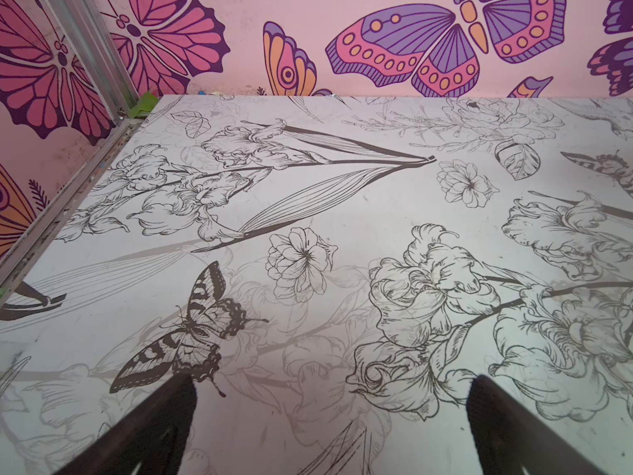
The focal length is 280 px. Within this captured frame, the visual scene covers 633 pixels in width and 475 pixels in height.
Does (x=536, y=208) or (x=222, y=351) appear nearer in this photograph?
(x=222, y=351)

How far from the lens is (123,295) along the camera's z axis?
0.683 ft

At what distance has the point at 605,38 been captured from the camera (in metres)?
0.34

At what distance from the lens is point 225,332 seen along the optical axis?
18.8 cm

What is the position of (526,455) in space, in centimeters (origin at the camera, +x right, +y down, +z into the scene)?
(5.2, 5.0, 6.6)

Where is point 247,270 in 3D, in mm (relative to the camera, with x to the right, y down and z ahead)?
(-52, 23, 215)

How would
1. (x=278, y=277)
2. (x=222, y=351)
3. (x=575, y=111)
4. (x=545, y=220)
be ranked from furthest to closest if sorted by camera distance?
(x=575, y=111)
(x=545, y=220)
(x=278, y=277)
(x=222, y=351)

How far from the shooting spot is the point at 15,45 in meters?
0.29

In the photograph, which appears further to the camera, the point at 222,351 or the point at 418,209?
the point at 418,209

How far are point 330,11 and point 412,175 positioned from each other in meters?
0.23

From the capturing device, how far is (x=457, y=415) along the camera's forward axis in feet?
0.50

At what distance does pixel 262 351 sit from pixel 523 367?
6.33 inches

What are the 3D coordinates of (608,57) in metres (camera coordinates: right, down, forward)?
(0.402, -0.231, 0.356)

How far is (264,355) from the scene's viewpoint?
17.7 centimetres

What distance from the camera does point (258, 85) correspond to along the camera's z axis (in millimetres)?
405

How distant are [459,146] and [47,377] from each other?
1.259 feet

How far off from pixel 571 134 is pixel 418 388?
1.124 ft

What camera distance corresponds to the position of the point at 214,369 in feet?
0.57

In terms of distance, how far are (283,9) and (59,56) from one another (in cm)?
26.6

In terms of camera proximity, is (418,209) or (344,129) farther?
(344,129)

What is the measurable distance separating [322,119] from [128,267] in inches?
9.82

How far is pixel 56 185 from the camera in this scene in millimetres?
338

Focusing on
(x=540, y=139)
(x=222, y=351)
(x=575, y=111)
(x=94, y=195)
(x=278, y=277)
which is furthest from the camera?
(x=575, y=111)
